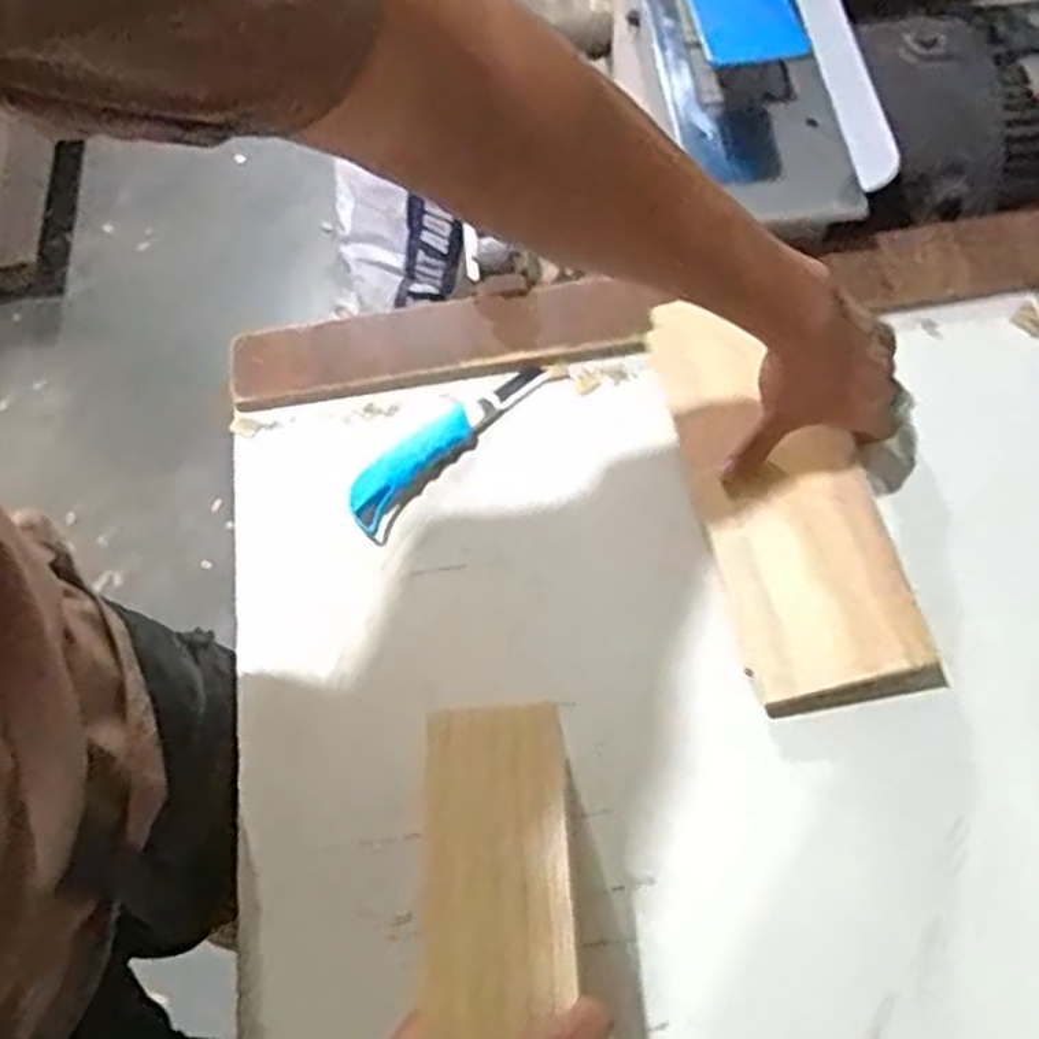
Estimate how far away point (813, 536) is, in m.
0.694
